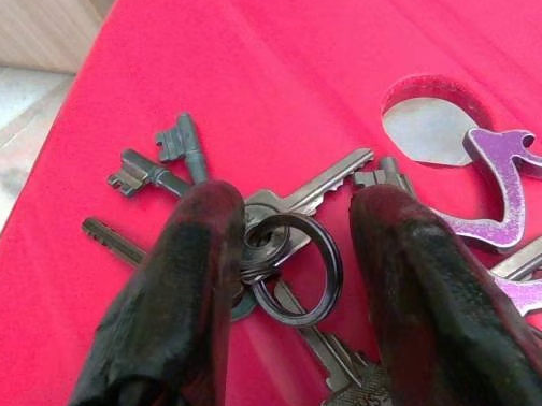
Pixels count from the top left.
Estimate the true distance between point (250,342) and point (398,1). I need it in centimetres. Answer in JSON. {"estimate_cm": 11.9}
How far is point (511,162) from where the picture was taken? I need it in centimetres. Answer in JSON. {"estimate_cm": 10.6}
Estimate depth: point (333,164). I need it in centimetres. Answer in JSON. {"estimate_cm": 12.0}
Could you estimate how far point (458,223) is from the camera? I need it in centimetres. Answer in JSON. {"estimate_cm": 10.1}
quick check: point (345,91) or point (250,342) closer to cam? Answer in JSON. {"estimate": "point (250,342)"}
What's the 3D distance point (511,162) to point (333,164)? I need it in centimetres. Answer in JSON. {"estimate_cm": 4.4}
